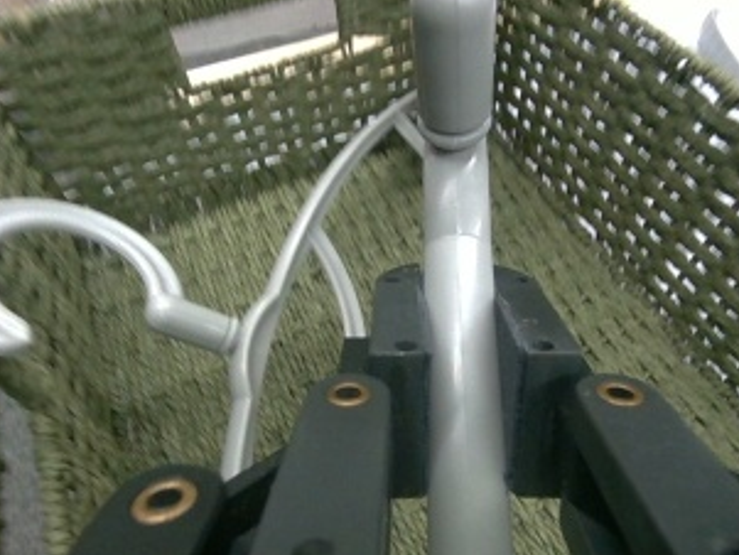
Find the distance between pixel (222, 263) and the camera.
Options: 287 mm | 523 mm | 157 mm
287 mm

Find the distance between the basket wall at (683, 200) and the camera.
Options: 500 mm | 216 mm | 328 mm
216 mm

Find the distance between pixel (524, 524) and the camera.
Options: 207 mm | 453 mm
207 mm

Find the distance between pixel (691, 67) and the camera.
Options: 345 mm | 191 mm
191 mm

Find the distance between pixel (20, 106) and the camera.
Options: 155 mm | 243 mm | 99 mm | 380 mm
243 mm

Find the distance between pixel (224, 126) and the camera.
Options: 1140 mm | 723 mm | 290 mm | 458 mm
290 mm

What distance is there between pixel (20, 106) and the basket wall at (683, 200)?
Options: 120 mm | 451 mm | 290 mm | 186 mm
290 mm

